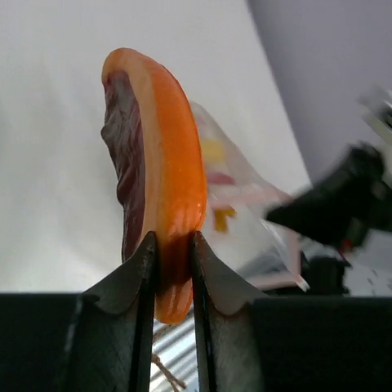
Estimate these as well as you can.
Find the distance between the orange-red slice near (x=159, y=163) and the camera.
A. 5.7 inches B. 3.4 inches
A. 5.7 inches

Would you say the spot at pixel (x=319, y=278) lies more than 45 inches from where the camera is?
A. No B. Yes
A. No

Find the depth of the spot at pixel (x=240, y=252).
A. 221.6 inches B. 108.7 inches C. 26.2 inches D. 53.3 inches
C. 26.2 inches

